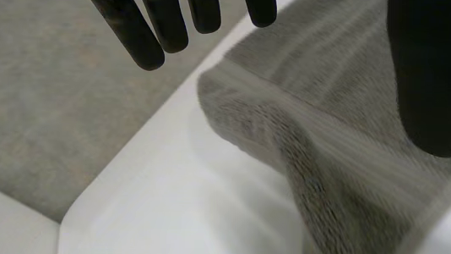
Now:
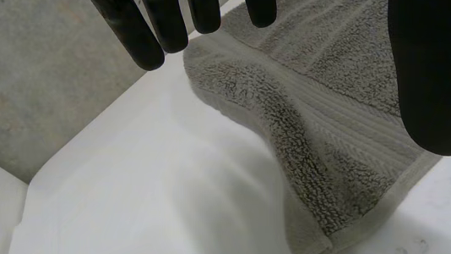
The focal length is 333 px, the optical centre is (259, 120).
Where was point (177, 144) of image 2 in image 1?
[199, 182]
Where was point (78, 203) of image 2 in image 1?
[109, 245]
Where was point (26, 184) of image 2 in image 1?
[58, 223]
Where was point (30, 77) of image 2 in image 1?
[54, 121]
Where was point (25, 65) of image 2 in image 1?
[49, 110]
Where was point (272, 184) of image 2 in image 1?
[294, 224]
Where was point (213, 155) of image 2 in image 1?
[234, 193]
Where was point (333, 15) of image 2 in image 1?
[339, 43]
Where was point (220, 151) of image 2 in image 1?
[241, 189]
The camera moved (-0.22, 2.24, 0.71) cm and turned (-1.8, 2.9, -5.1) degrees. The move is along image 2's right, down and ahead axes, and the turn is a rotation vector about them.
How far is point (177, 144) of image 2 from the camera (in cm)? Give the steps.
In image 1: (199, 182)
Lens distortion: small
Without the rotation = (199, 182) rotated by (1.8, -2.9, 5.1) degrees = (177, 166)
Shift in y = 166 - 144 = 22 px
Pixels from centre = 166 - 120 = 46 px
Depth = (focal length · move down - pixels from centre · move ahead) / shift = (333 · 2.24 - 46 · 0.71) / 22 = (745.92 - 32.66) / 22 = 713.26 / 22 = 32.4 cm
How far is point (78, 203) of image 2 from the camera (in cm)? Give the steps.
In image 1: (109, 245)
Lens distortion: small
Without the rotation = (109, 245) rotated by (1.8, -2.9, 5.1) degrees = (80, 221)
Shift in y = 221 - 203 = 18 px
Pixels from centre = 221 - 120 = 101 px
Depth = (focal length · move down - pixels from centre · move ahead) / shift = (333 · 2.24 - 101 · 0.71) / 18 = (745.92 - 71.71) / 18 = 674.21 / 18 = 37.5 cm
